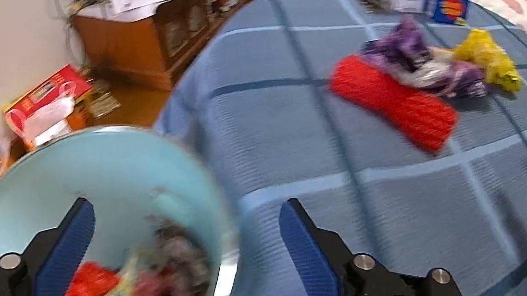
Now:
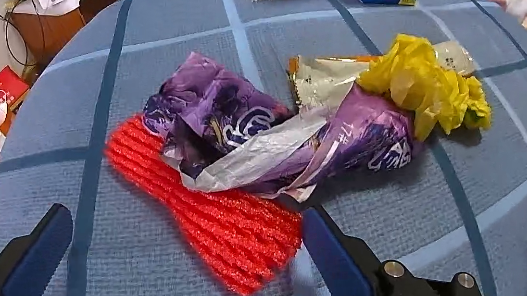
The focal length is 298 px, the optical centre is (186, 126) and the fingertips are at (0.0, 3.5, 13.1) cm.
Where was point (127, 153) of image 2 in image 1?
[353, 75]
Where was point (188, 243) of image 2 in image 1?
[394, 129]
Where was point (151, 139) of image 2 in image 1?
[366, 67]
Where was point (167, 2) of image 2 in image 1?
[306, 4]
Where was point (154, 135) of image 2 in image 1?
[368, 65]
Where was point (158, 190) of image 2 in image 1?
[372, 97]
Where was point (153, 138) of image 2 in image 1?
[368, 67]
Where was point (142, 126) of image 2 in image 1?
[357, 61]
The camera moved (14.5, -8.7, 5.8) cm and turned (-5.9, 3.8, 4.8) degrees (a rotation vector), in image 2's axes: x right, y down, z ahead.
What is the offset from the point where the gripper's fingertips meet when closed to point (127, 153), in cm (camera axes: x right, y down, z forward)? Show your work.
In image 1: (353, 75)
Lens distortion: too large to triangulate
Depth by eye ≈ 15.2 cm
Right of the camera = (x - centre x) × depth / focal length = (127 - 186) × 15.2 / 298 = -3.0 cm
Down from the camera = (y - centre y) × depth / focal length = (153 - 126) × 15.2 / 298 = 1.4 cm
Offset = (right, down, depth) - fingertips = (-3.0, 1.4, 15.2) - (0.0, 3.5, 13.1) = (-3.0, -2.1, 2.1) cm
Between the fingers? no
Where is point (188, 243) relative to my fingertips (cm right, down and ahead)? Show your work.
In image 1: (394, 129)
Lens distortion: too large to triangulate
Depth by eye ≈ 13.6 cm
Right of the camera ≈ 0.1 cm
Down from the camera ≈ 5.6 cm
Offset = (right, down, depth) - fingertips = (0.1, 5.6, 13.6) - (0.0, 3.5, 13.1) = (0.1, 2.1, 0.5) cm
Between the fingers? no
